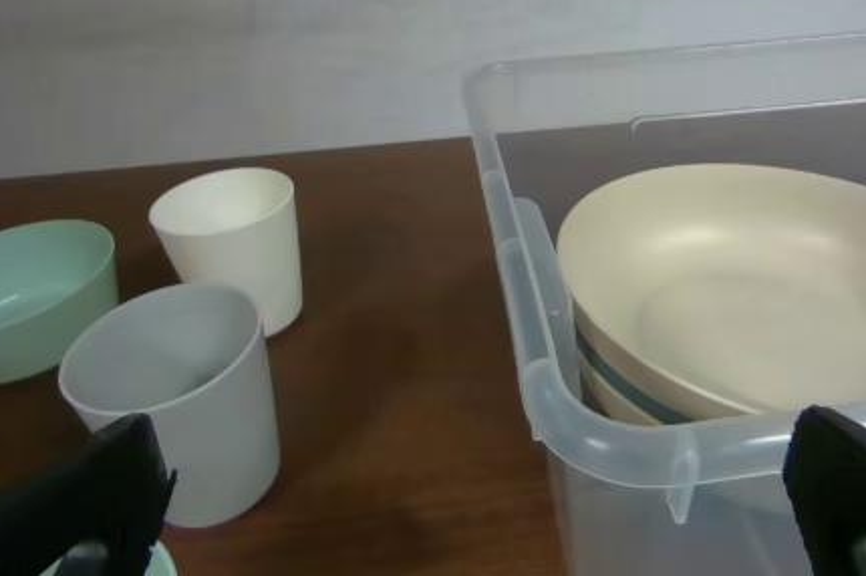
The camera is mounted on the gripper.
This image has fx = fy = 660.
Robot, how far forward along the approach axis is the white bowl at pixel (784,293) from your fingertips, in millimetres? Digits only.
225
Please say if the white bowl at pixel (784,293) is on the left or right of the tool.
right
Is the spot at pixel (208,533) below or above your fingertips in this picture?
below
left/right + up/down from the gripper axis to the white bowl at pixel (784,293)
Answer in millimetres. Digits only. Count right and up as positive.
161, -119
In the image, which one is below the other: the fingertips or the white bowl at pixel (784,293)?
the fingertips
